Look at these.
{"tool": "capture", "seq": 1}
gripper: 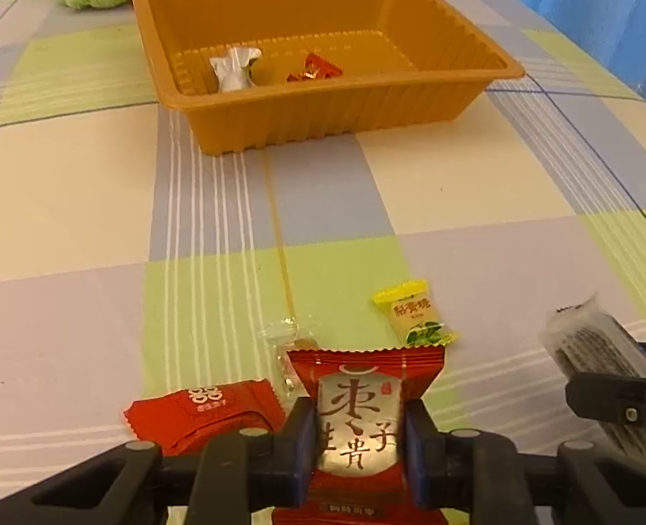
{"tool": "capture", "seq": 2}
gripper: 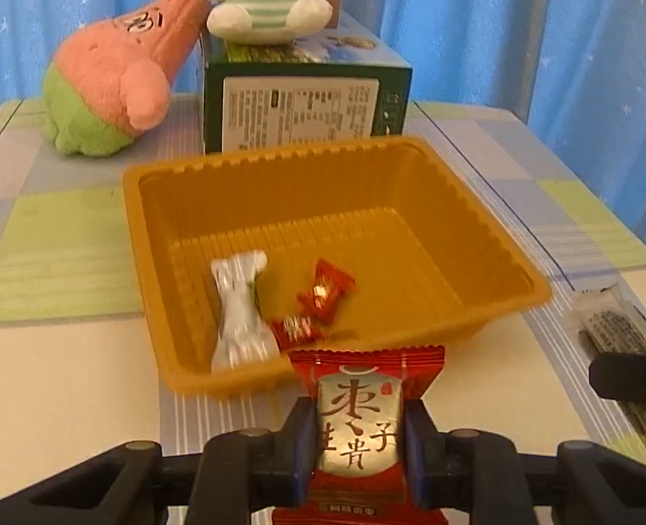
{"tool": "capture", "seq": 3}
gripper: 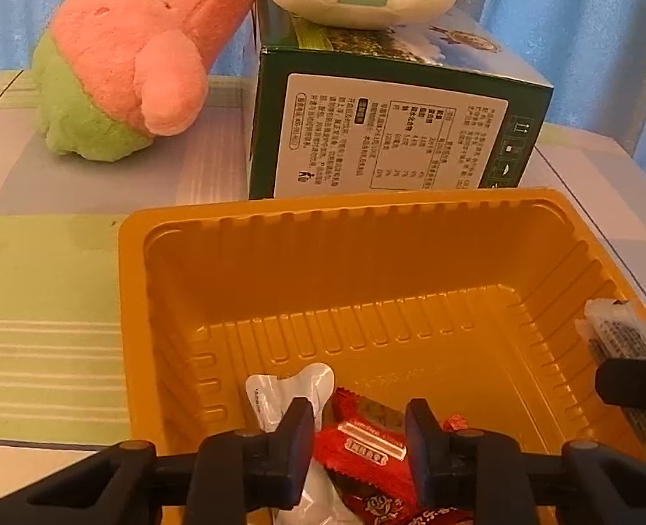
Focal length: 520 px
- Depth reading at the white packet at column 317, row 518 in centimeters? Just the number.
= 19.8
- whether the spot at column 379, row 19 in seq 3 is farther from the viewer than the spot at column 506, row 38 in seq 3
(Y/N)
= N
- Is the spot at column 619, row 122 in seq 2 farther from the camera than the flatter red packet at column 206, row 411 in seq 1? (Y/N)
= Y
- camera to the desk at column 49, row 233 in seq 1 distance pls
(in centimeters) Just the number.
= 29.3
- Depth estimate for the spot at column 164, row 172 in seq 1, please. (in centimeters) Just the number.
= 33.8
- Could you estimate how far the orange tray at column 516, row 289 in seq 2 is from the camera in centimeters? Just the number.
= 37.2
